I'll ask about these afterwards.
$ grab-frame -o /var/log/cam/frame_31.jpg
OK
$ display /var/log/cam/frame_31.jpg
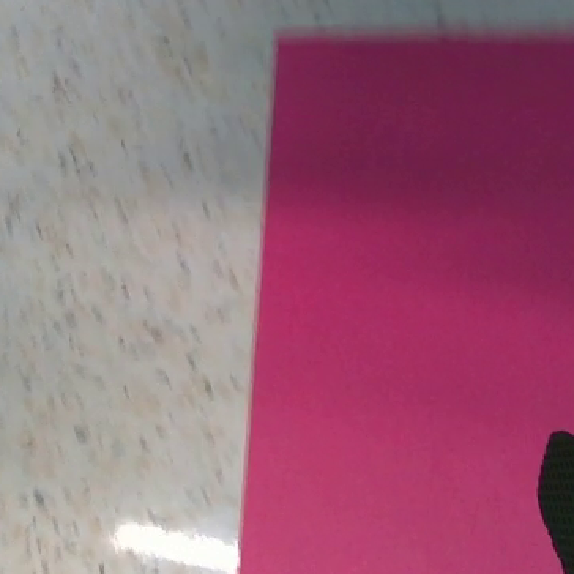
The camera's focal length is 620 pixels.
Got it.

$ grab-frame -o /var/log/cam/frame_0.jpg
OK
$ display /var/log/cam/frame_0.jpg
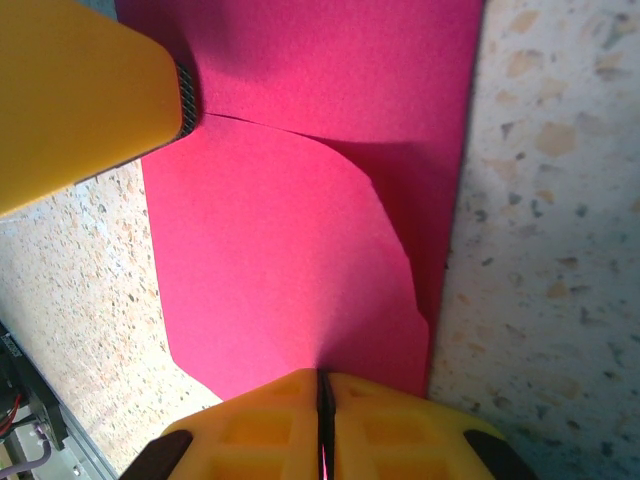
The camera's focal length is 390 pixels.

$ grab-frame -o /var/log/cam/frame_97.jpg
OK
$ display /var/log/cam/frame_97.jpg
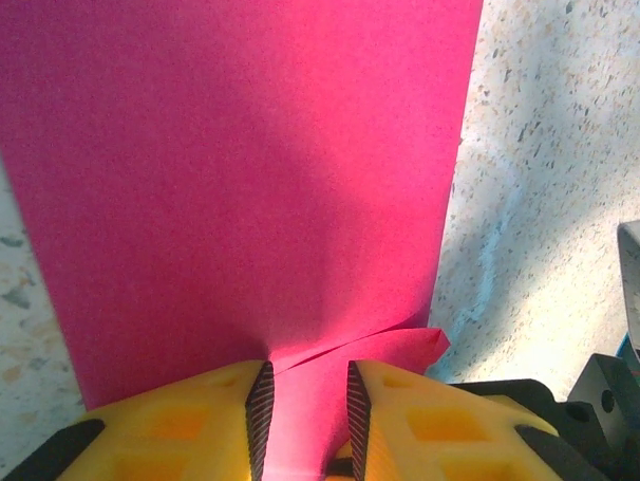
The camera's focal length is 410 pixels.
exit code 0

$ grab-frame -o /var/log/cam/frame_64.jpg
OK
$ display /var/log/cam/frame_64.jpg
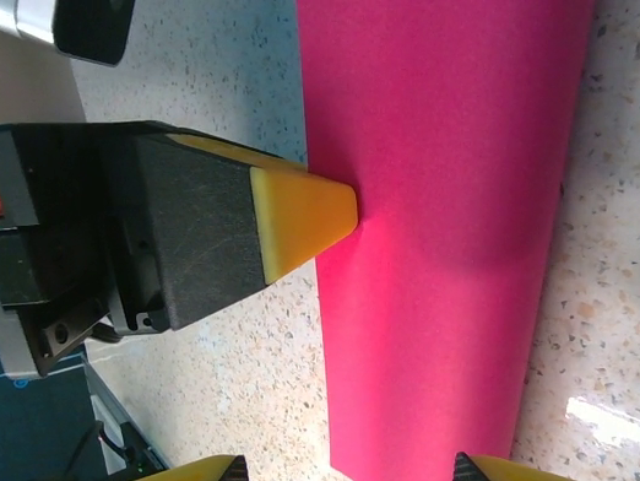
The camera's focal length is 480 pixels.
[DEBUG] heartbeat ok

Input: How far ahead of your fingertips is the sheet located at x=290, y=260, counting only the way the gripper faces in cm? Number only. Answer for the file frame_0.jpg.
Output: 0.9
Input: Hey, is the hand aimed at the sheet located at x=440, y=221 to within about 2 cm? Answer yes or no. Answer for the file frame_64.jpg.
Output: no
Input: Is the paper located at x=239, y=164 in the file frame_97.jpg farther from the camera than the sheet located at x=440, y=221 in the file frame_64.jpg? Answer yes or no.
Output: no
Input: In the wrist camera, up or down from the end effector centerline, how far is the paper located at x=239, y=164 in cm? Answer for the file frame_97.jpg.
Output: 5.1 up
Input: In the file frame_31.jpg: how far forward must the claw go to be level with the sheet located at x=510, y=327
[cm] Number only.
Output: 5.8
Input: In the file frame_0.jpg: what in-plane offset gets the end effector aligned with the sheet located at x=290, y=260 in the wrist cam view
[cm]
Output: 0.8 left, then 3.0 up
